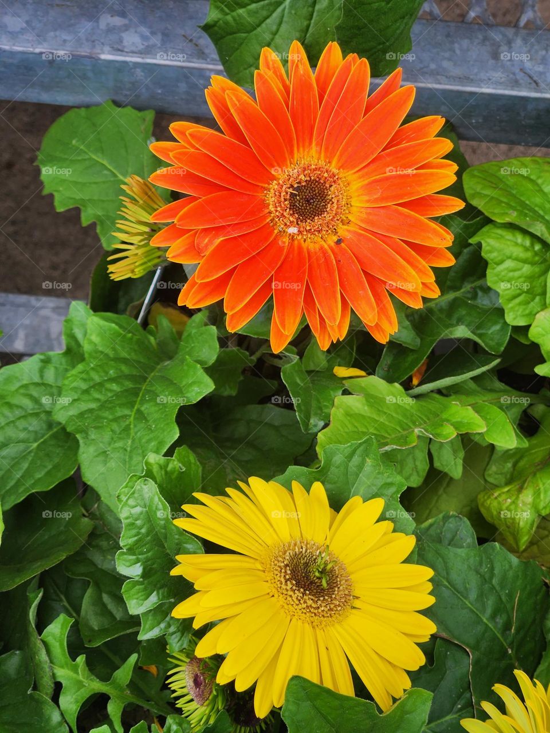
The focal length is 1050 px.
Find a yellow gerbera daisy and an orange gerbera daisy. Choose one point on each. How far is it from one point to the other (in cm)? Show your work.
Yellow gerbera daisy: at (304, 591), depth ~ 32.2 cm
Orange gerbera daisy: at (309, 199), depth ~ 34.5 cm
Gap across the image ~ 12.4 cm
Depth gap = 34.5 - 32.2 = 2.3 cm
Distance = sqrt(gap across the image**2 + depth gap**2) = sqrt(12.4**2 + 2.3**2) = 12.6 cm
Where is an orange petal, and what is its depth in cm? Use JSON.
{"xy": [303, 105], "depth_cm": 32.9}
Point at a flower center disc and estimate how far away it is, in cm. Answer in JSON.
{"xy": [309, 583], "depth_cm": 32.1}
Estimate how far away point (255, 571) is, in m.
0.324
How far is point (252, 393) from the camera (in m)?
0.419
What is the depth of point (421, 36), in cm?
38.3
